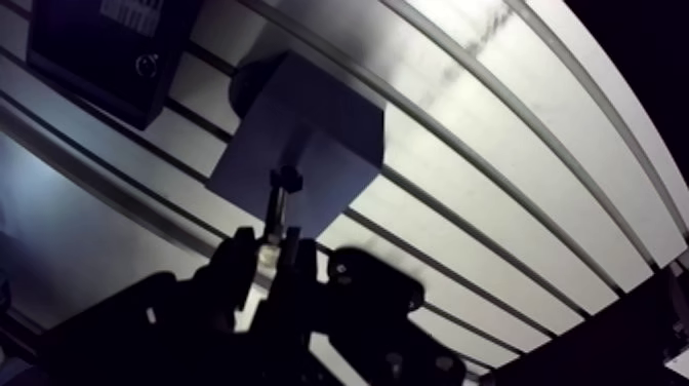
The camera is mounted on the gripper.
| the surface at (313,151) depth (from camera) | 199mm |
| the bolt located at (280,195) depth (from camera) | 195mm |
| the surface at (486,166) depth (from camera) | 279mm |
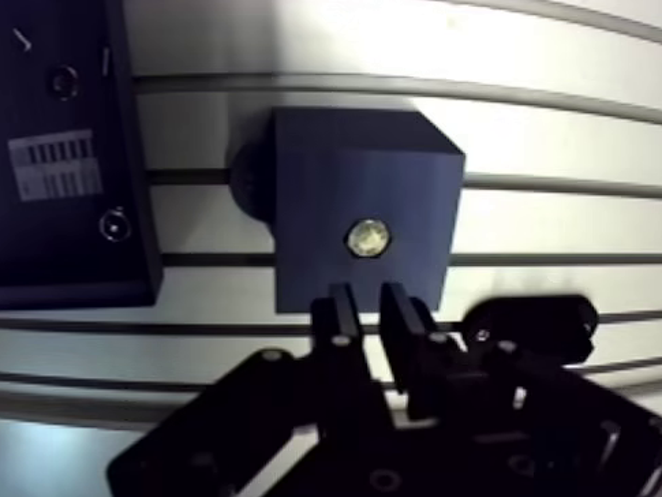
| the block located at (313,169) depth (from camera) | 196mm |
| the surface at (303,290) depth (from camera) | 220mm |
| the surface at (569,139) depth (from camera) | 275mm |
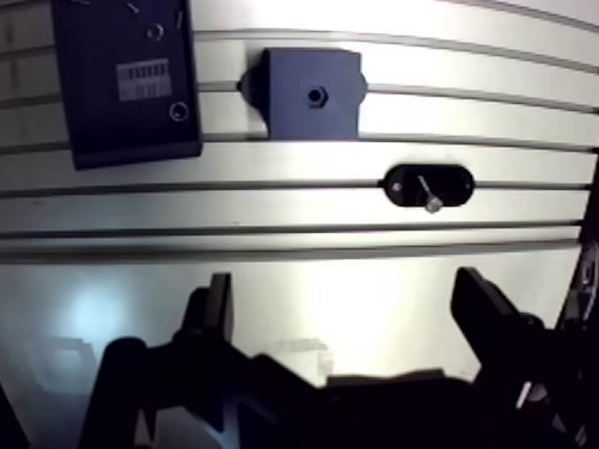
| the blue block located at (292,102) depth (from camera) | 358mm |
| the black oval holder located at (457,184) depth (from camera) | 461mm |
| the pale label located at (145,79) depth (from camera) | 393mm |
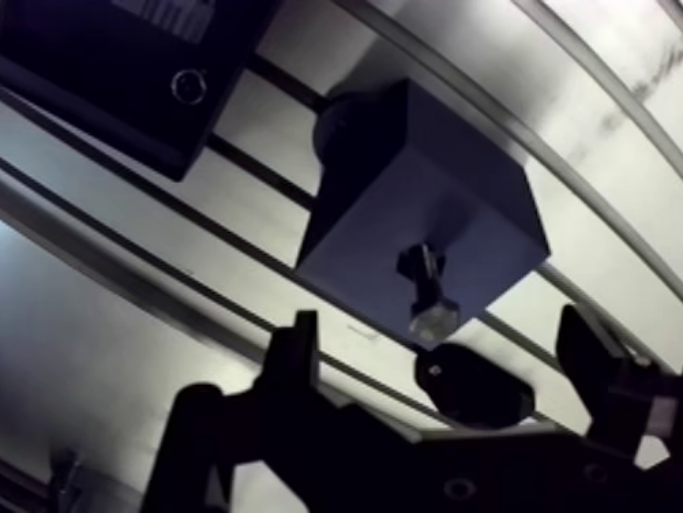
| the bolt located at (426,289) depth (from camera) | 187mm |
| the surface at (529,72) depth (from camera) | 216mm |
| the surface at (226,251) depth (from camera) | 306mm |
